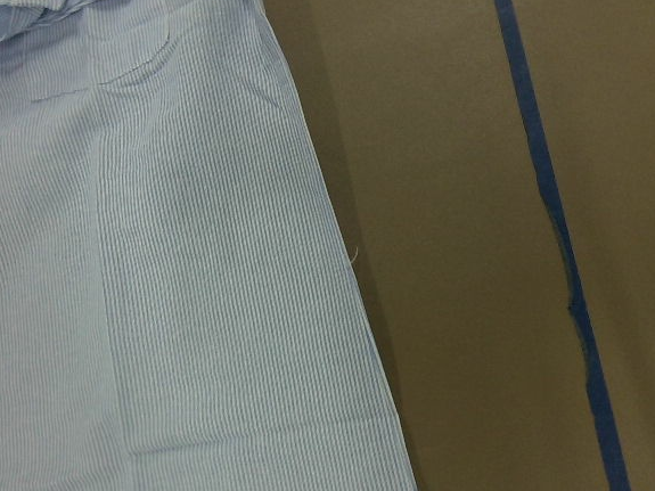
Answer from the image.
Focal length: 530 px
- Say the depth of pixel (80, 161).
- 35.7 centimeters
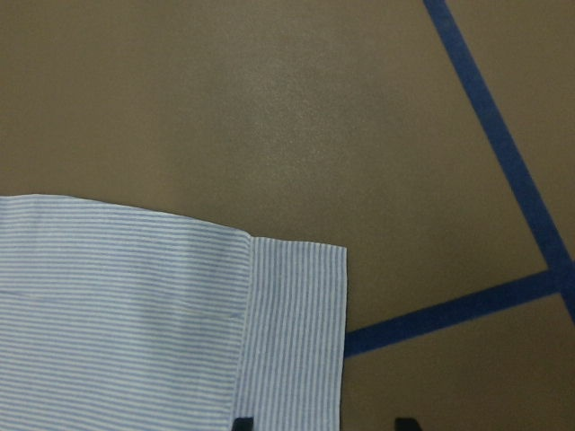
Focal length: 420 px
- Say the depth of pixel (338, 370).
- 17.8 centimeters
